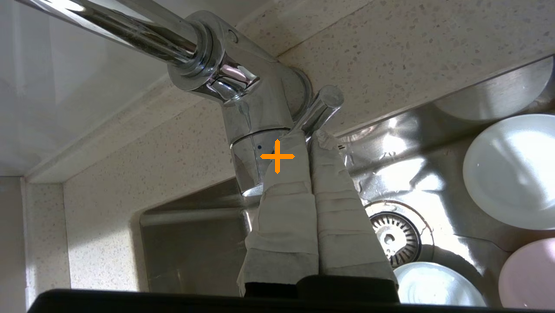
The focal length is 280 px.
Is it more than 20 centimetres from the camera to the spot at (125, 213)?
Yep
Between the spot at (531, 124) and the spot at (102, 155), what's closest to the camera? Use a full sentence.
For the spot at (531, 124) versus the spot at (102, 155), closer to the camera is the spot at (531, 124).
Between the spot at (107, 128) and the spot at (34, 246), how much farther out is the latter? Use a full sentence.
The depth of the spot at (34, 246) exceeds that of the spot at (107, 128) by 7 centimetres.
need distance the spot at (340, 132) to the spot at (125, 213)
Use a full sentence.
The actual distance between the spot at (340, 132) and the spot at (125, 213) is close to 29 centimetres.
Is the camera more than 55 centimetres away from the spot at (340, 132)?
Nope
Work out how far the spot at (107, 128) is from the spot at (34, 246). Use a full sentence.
The actual distance between the spot at (107, 128) and the spot at (34, 246) is close to 23 centimetres.
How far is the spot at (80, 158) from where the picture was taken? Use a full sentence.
The spot at (80, 158) is at a depth of 38 centimetres.
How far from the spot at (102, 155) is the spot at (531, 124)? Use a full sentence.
A string stretched from the spot at (531, 124) to the spot at (102, 155) would measure 54 centimetres.
